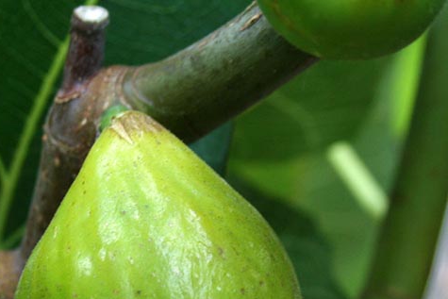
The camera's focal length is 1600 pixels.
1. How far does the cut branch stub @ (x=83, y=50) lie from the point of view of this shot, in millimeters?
Looks like 240 mm.
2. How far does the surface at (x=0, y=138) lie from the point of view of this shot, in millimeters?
Looks like 301 mm.
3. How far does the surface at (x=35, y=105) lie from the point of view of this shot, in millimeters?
Looks like 296 mm.
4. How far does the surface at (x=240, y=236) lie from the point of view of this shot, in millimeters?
Looks like 220 mm.
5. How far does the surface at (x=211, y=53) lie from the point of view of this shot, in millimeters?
Looks like 221 mm.
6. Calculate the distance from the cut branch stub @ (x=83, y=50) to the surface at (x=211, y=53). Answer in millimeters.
It's about 27 mm.
